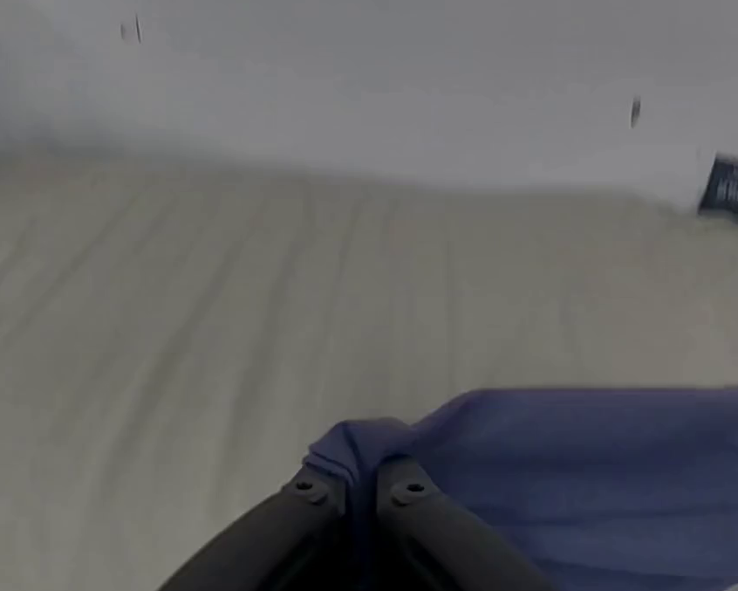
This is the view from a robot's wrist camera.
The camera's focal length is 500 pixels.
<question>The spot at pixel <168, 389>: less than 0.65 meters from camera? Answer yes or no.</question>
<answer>Yes</answer>
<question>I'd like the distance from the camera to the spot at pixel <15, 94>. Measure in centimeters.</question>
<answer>85.8 centimeters</answer>
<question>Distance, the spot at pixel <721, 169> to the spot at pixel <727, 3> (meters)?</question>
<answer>0.347 meters</answer>
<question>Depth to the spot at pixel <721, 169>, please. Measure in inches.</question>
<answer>33.1 inches</answer>
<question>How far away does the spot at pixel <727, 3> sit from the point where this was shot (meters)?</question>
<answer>0.631 meters</answer>
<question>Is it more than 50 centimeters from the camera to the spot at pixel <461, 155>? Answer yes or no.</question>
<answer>Yes</answer>
